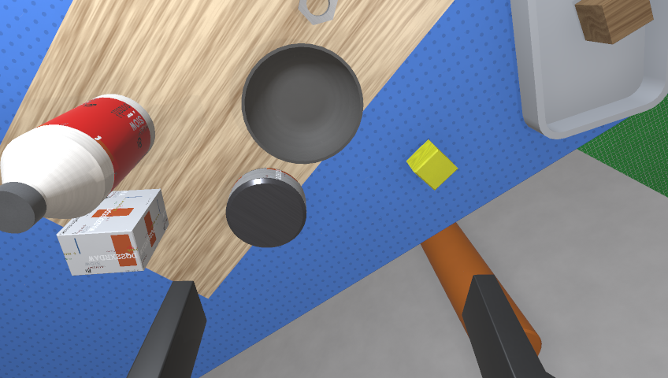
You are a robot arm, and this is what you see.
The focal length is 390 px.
> Of the nut at pixel x=319, y=18 and the block at pixel x=431, y=164, which has the smaller depth? Reply in plain English.
The nut is nearer.
> Under 20 cm from the camera, the spot at pixel x=369, y=123?
no
> How far from the camera would you say the can at pixel x=266, y=208 is? Reply in plain English.
About 41.2 cm.
> So how far away from us is the box at pixel x=116, y=234 in this picture? Reply in plain English.
Close to 35.1 cm.
> Between the spot at pixel x=171, y=90 and the bottle at pixel x=72, y=161, which is further from where the shot was taken? Reply in plain English.
I think the spot at pixel x=171, y=90.
> Find out if the bowl at pixel x=302, y=103 is farther than 19 cm from the camera
yes
